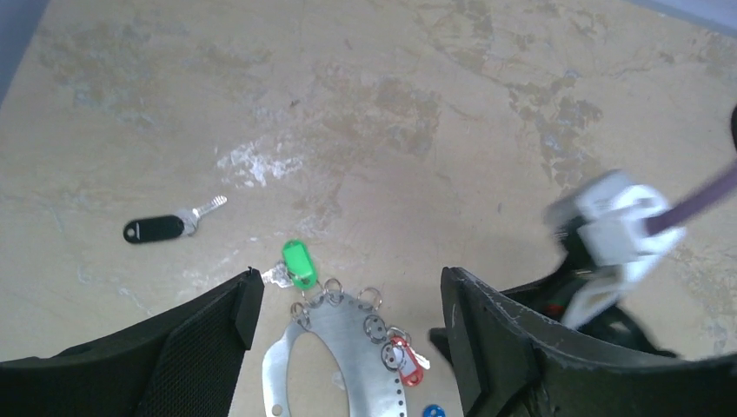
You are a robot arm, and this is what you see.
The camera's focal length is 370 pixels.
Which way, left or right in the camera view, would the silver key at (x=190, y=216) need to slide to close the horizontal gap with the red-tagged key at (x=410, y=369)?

Right

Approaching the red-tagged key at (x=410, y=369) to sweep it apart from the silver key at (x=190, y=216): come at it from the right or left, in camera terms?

Left

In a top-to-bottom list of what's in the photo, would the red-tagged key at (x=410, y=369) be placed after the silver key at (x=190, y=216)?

Yes

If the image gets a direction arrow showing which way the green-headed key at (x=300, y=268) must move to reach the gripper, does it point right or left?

Right

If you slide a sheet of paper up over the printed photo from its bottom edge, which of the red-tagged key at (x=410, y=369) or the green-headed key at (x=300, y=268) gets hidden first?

The red-tagged key

